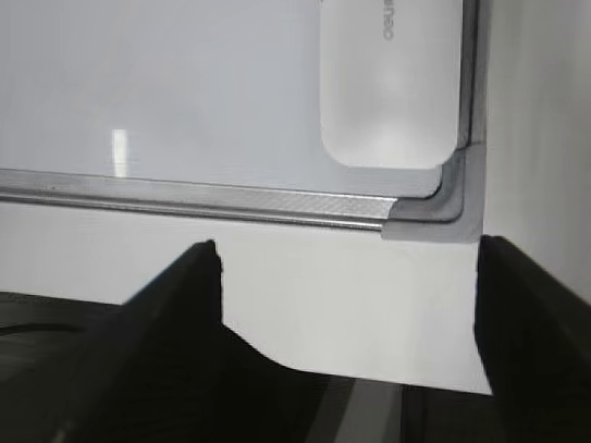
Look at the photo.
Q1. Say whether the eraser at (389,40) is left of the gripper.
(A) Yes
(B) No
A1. (B)

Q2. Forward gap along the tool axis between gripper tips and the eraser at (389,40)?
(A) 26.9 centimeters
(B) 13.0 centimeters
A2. (B)

